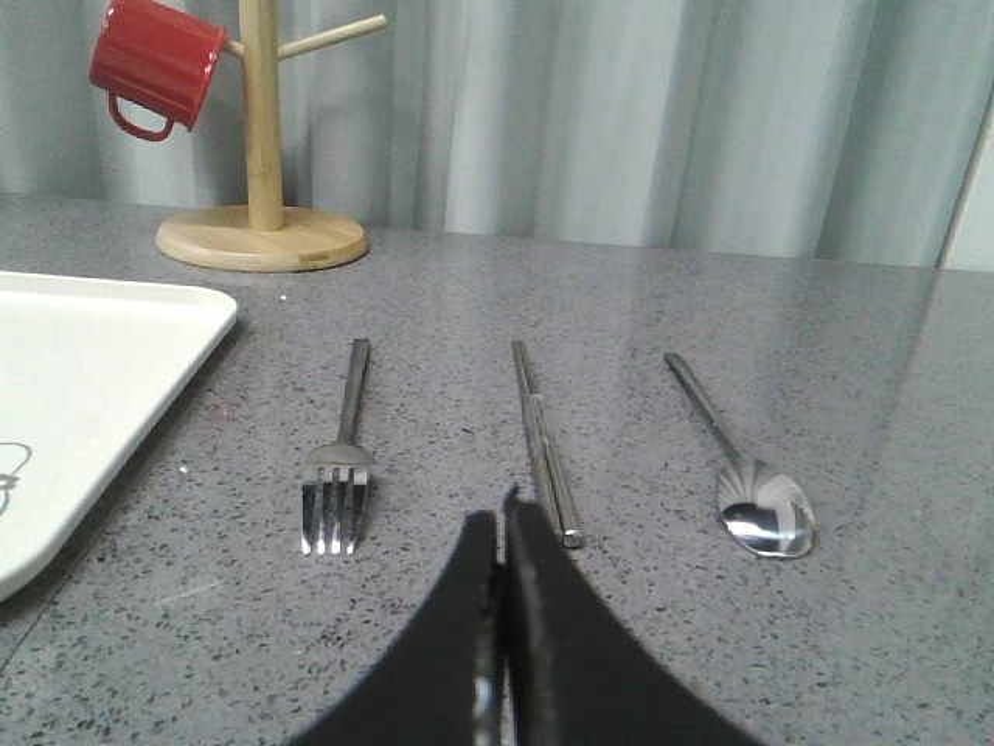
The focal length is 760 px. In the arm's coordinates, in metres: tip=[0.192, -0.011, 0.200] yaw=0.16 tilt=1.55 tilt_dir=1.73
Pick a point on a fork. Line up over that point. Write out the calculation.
Fork: pixel (345, 460)
Going straight down, the gripper lands: below the image
Gap right in the image ≈ -0.057 m
Gap up in the image ≈ 0.160 m
Image right, in the arm's axes = (cos(yaw), sin(yaw)) = (cos(0.16), sin(0.16)) = (0.987, 0.159)
Image up, in the arm's axes = (-sin(yaw), cos(yaw)) = (-0.159, 0.987)
Move = gap right · image right + gap up · image up = -0.057 · (0.987, 0.159) + 0.160 · (-0.159, 0.987) = (-0.082, 0.149) m
Goal = tip + move = (0.192, -0.011) + (-0.082, 0.149) = (0.110, 0.138) m
Distance to move = √((-0.082)² + 0.149²) = 0.170 m
Lined up to begin with (within 0.02 m)? 0.170 ≥ 0.02, so no
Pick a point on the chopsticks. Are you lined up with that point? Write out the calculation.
Chopsticks: pixel (542, 440)
Going straight down, the gripper lands: below the image
Gap right in the image ≈ 0.021 m
Gap up in the image ≈ 0.207 m
Image right, in the arm's axes = (cos(yaw), sin(yaw)) = (cos(0.16), sin(0.16)) = (0.987, 0.159)
Image up, in the arm's axes = (-sin(yaw), cos(yaw)) = (-0.159, 0.987)
Move = gap right · image right + gap up · image up = 0.021 · (0.987, 0.159) + 0.207 · (-0.159, 0.987) = (-0.012, 0.208) m
Goal = tip + move = (0.192, -0.011) + (-0.012, 0.208) = (0.180, 0.197) m
Distance to move = √((-0.012)² + 0.208²) = 0.208 m
Lined up (within 0.02 m)? 0.208 ≥ 0.02, so no
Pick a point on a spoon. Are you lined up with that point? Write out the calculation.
Spoon: pixel (744, 470)
Going straight down, the gripper lands: below the image
Gap right in the image ≈ 0.105 m
Gap up in the image ≈ 0.187 m
Image right, in the arm's axes = (cos(yaw), sin(yaw)) = (cos(0.16), sin(0.16)) = (0.987, 0.159)
Image up, in the arm's axes = (-sin(yaw), cos(yaw)) = (-0.159, 0.987)
Move = gap right · image right + gap up · image up = 0.105 · (0.987, 0.159) + 0.187 · (-0.159, 0.987) = (0.074, 0.201) m
Goal = tip + move = (0.192, -0.011) + (0.074, 0.201) = (0.266, 0.190) m
Distance to move = √(0.074² + 0.201²) = 0.214 m
Lined up (within 0.02 m)? 0.214 ≥ 0.02, so no
